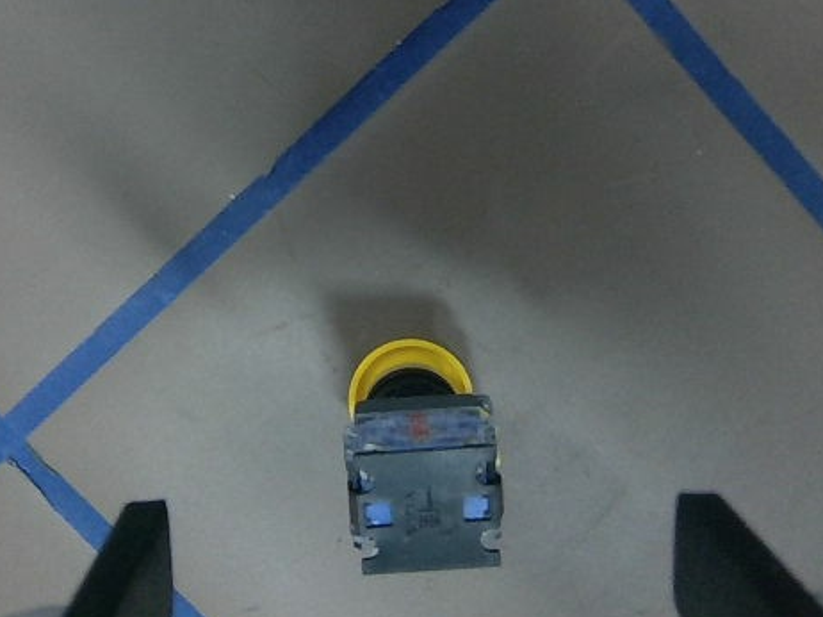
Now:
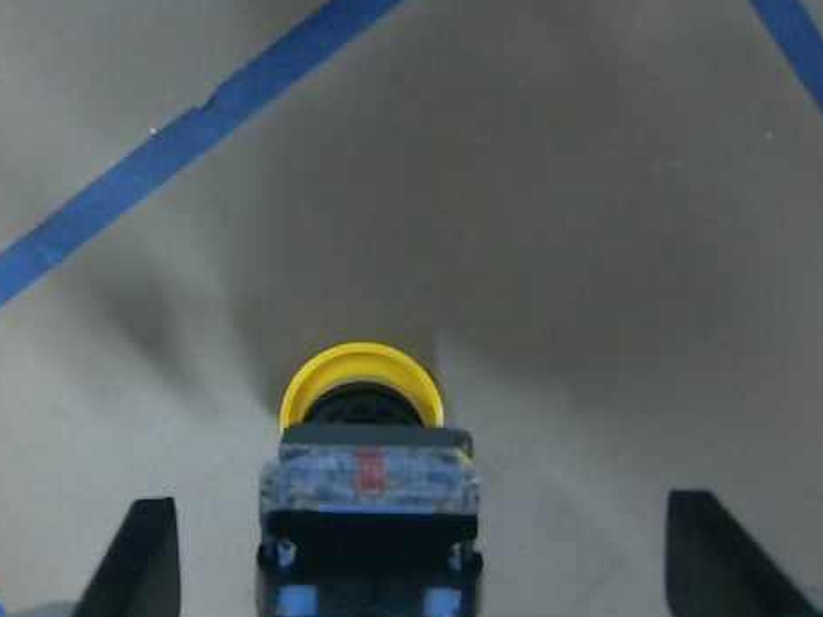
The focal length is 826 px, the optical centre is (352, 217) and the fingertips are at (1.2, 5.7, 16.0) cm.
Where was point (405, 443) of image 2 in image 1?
[442, 406]
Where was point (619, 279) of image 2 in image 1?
[596, 271]
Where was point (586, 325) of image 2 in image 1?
[575, 309]
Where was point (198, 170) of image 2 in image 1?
[268, 222]
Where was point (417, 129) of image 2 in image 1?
[429, 174]
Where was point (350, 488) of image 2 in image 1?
[406, 436]
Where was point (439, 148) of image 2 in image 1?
[447, 187]
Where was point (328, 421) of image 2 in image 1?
[386, 397]
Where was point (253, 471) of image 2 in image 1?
[333, 441]
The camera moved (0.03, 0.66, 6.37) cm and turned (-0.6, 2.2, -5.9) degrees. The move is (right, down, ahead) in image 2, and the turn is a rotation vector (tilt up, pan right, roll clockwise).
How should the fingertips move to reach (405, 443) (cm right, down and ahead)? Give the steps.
Match in image 1: (442, 406)
Lens distortion: small
With the camera's turn undone = (442, 406) rotated by (0.6, -2.2, 5.9) degrees = (391, 403)
Parallax in y = 403 - 443 = -40 px
Pixels from centre = 403 - 217 = 186 px
Depth = (focal length * move down - pixels from centre * move ahead) / parallax = (826 * 0.66 - 186 * 6.37) / (-40) = (545.16 - 1184.82) / (-40) = -639.66 / (-40) = 16.0 cm
Right of the camera = (x - centre x) * depth / focal length = (405 - 352) * 16.0 / 826 = 1.0 cm
Down from the camera = (y - centre y) * depth / focal length = (443 - 217) * 16.0 / 826 = 4.4 cm
From the fingertips = (right, down, depth) - fingertips = (1.0, 4.4, 16.0) - (1.2, 5.7, 16.0) = (-0.2, -1.3, 0.0) cm
Would the fingertips close on that exact spot? maybe
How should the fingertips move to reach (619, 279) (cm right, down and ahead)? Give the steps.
Match in image 1: (596, 271)
Lens distortion: small
With the camera's turn undone = (596, 271) rotated by (0.6, -2.2, 5.9) degrees = (555, 285)
Parallax in x = 555 - 619 = -64 px
Pixels from centre = 555 - 352 = 203 px
Depth = (focal length * move right - pixels from centre * move ahead) / parallax = (826 * 0.03 - 203 * 6.37) / (-64) = (24.78 - 1293.11) / (-64) = -1268.33 / (-64) = 19.8 cm
Right of the camera = (x - centre x) * depth / focal length = (619 - 352) * 19.8 / 826 = 6.4 cm
Down from the camera = (y - centre y) * depth / focal length = (279 - 217) * 19.8 / 826 = 1.5 cm
From the fingertips = (right, down, depth) - fingertips = (6.4, 1.5, 19.8) - (1.2, 5.7, 16.0) = (5.2, -4.2, 3.8) cm
Would the fingertips close on that exact spot? no
